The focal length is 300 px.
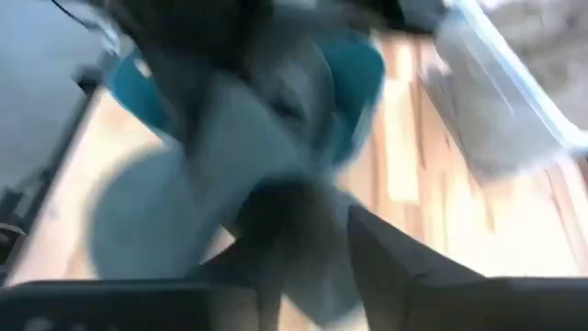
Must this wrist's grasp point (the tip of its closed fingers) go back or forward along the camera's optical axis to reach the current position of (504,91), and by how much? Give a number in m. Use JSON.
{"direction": "forward", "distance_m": 0.214}

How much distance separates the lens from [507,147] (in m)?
0.350

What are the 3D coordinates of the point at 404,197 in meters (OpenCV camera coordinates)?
(0.149, 0.039, 0.393)

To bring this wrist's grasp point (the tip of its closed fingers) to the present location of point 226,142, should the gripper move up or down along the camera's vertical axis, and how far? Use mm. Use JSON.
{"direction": "up", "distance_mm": 27}

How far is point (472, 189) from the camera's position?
402mm

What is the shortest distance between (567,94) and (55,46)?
0.722 metres

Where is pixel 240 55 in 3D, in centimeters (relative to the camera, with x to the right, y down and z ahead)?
(-1.6, -3.6, 9.4)

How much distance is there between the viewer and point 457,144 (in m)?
0.431

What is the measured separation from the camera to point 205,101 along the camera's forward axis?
0.097m

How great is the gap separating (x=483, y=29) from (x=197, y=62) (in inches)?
14.41

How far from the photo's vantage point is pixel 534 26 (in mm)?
337

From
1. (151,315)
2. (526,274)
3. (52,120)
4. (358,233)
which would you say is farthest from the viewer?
(52,120)

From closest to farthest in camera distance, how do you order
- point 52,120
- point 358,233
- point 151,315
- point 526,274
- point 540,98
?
point 151,315
point 358,233
point 540,98
point 526,274
point 52,120

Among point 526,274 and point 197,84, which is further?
point 526,274

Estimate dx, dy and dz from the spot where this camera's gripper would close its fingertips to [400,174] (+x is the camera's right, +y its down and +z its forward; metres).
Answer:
(0.138, -0.010, 0.298)

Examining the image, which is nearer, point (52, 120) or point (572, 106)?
point (572, 106)

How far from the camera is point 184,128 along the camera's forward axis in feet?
0.321

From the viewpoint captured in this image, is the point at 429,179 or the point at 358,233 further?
the point at 429,179

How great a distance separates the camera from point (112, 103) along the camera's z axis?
0.437 metres

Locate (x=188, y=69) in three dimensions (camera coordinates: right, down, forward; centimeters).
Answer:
(-3.1, -3.0, 9.0)

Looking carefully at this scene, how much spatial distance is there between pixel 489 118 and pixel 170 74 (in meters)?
0.389

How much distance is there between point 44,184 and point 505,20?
0.610 metres

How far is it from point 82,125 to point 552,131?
1.839ft

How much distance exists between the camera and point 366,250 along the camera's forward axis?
0.087 metres

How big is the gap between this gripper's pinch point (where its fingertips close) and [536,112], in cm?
30.1

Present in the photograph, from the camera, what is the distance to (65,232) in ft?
1.159

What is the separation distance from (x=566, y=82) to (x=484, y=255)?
0.215 m
